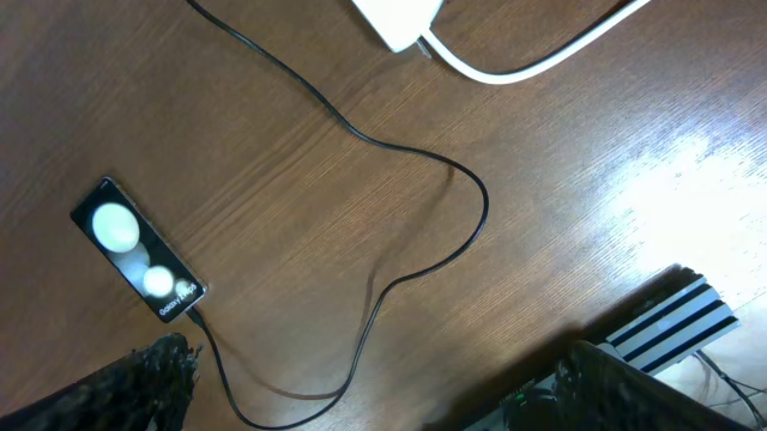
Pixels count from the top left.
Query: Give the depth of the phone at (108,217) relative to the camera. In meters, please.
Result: approx. 0.424 meters
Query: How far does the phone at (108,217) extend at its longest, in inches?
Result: approx. 6.5 inches
